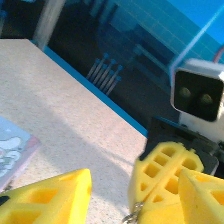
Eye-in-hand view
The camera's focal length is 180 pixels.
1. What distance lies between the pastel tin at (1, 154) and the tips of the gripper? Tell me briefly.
The straight-line distance between the gripper tips and the pastel tin at (1, 154) is 28.1cm.
